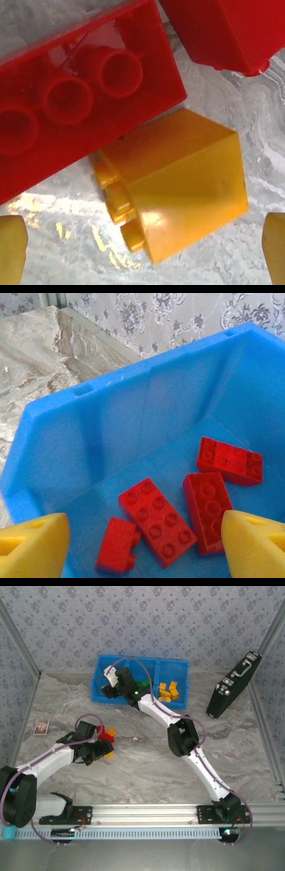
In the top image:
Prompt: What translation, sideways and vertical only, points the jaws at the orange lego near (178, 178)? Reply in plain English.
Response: You point straight at the orange lego near (178, 178) after moving 10 millimeters right and 16 millimeters up.

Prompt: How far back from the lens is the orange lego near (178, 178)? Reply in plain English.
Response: From the viewpoint of this photo, the orange lego near (178, 178) is 91 millimeters away.

